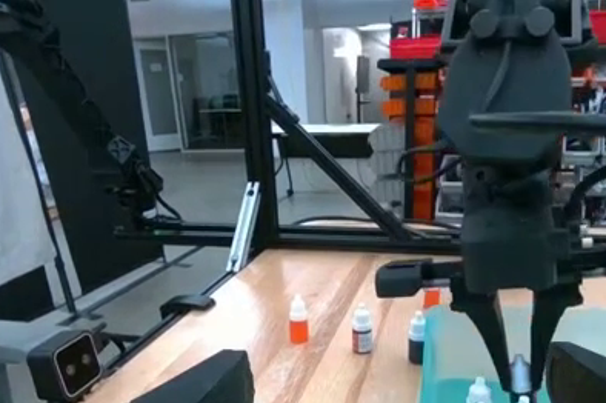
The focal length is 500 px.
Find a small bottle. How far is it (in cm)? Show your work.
Pixel: (360, 317)
Endpoints: (362, 303), (362, 353)
Size in pixels = 353 - 303 = 50 px
Real size ≈ 4.7 cm
Depth = focal length × real size / size in pixels = 500 × 4.7 / 50 = 47.0 cm
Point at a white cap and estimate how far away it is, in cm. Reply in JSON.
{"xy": [299, 311], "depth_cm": 49.6}
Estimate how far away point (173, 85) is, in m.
4.351
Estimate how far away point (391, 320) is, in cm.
54.5
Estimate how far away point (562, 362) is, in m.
0.100
